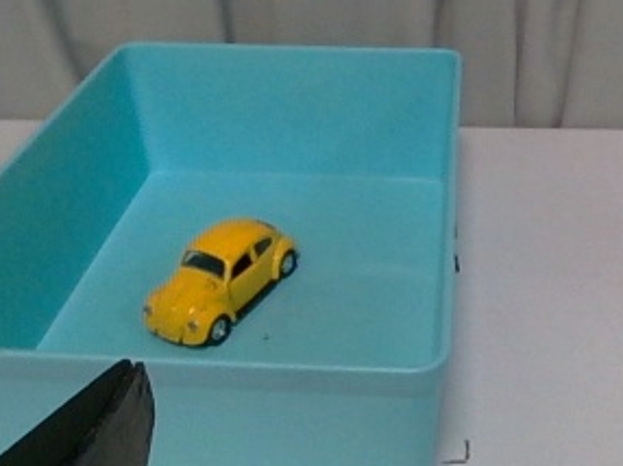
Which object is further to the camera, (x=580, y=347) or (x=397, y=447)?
(x=580, y=347)

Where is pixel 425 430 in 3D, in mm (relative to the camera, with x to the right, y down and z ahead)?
(45, 76, 340)

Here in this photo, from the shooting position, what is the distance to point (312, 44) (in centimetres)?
63.2

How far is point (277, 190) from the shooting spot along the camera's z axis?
64.1 cm

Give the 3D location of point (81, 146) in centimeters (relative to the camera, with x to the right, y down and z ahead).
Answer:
(-14.2, -5.4, 56.1)

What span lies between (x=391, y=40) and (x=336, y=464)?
35.3 centimetres

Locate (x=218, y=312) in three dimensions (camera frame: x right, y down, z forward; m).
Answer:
(-0.048, 0.041, 0.471)

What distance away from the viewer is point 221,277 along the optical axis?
47.4 centimetres

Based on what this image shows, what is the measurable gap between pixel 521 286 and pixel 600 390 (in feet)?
0.360

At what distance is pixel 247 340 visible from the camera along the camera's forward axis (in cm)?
49.2

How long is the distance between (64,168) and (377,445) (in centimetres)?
28.4

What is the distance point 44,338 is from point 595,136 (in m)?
0.463

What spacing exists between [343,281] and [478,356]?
0.105 meters

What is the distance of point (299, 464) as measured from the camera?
36.5cm

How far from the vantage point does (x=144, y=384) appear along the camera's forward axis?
101mm

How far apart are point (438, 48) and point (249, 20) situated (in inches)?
5.84

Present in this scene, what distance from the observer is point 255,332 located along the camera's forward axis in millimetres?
500

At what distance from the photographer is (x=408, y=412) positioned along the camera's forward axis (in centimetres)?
32.9

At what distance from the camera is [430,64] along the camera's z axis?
1.922 feet
